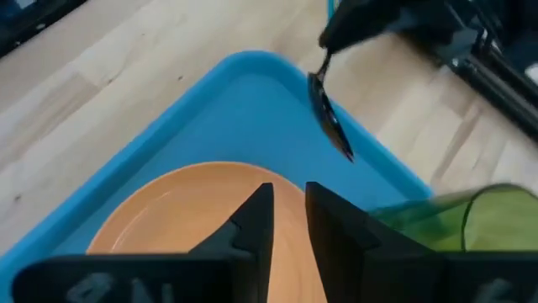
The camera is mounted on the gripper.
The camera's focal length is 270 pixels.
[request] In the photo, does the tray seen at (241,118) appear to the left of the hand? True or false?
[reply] true
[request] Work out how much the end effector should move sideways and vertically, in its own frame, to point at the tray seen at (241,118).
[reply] left by 1.7 inches; down by 0.9 inches
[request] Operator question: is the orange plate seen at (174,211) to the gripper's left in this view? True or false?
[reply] true
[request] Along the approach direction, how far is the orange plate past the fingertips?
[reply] approximately 5.6 inches
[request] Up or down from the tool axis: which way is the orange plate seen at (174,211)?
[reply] down
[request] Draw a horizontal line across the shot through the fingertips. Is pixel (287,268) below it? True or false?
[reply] true
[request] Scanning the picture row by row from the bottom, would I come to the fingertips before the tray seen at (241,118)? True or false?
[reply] true
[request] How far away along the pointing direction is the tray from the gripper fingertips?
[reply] approximately 8.9 inches
